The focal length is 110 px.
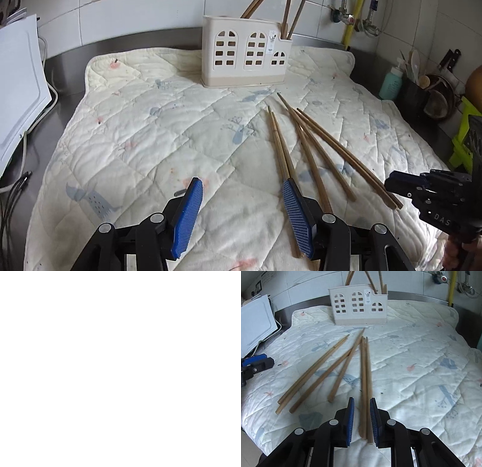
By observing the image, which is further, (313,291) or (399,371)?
(313,291)

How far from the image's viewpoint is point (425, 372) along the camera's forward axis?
0.603 ft

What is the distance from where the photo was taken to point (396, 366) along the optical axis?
0.20m

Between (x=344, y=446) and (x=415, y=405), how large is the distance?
11.5 centimetres

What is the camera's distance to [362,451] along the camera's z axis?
0.10 m

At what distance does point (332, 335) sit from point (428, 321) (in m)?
0.36

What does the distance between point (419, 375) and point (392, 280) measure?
385 millimetres

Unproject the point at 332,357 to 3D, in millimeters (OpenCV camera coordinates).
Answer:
(-63, -24, 238)

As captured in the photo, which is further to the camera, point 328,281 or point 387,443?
point 328,281

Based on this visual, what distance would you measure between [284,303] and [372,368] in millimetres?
673

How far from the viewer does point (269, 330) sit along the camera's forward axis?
1.506 ft

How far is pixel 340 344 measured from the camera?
27.4cm

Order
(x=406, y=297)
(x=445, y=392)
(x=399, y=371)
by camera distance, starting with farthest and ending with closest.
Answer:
(x=406, y=297)
(x=399, y=371)
(x=445, y=392)

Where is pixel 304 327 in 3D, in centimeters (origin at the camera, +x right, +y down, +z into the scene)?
(-24.9, -18.6, 43.3)

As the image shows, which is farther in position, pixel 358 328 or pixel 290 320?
pixel 290 320

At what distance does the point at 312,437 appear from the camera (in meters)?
0.06

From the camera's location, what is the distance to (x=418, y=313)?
1.182 ft

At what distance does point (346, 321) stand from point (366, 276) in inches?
8.51

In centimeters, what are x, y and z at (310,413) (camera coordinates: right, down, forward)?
(-7.4, 6.4, 14.3)

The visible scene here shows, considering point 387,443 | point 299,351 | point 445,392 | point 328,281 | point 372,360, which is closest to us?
point 387,443

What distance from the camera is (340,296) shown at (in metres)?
0.31

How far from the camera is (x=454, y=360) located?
0.653 feet

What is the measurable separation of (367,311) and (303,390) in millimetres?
304
